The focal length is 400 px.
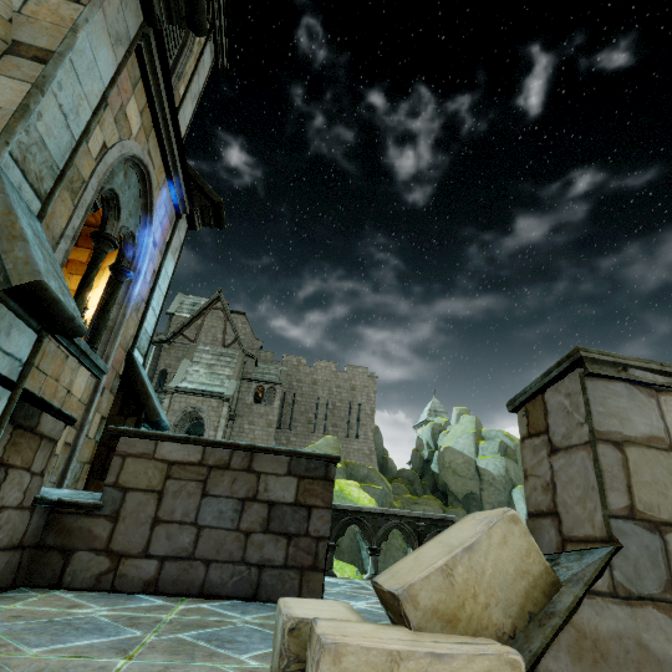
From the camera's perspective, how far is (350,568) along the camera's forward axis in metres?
13.0

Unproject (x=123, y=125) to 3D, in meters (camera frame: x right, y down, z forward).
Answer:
(-2.84, -2.82, 5.51)

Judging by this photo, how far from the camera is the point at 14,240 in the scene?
2985 millimetres

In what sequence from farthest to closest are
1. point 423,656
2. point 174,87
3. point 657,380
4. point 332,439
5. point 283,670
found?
point 332,439 → point 174,87 → point 657,380 → point 283,670 → point 423,656

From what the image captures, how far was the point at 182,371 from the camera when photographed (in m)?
32.4

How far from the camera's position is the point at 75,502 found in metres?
4.27

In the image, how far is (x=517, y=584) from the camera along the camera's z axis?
1.62 meters

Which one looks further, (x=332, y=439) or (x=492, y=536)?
(x=332, y=439)

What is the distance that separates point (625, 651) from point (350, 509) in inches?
260

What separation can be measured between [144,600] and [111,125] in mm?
5467

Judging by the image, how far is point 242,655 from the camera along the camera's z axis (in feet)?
8.19

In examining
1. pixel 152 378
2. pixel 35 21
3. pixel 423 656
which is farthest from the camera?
pixel 152 378

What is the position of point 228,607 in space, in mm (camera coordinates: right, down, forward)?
(-1038, 2639, 3824)

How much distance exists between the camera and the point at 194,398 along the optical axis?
99.9ft

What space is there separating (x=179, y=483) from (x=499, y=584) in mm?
3895

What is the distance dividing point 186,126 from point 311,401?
3047 centimetres

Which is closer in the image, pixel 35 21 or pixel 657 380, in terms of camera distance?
pixel 657 380

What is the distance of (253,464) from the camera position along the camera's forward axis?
188 inches

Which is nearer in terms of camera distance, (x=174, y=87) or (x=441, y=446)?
(x=174, y=87)

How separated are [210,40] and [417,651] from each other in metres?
13.6

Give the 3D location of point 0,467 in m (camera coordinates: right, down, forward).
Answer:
(-2.75, 1.09, 3.34)

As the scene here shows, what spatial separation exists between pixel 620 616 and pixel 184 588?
13.4 feet

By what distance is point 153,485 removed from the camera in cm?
450
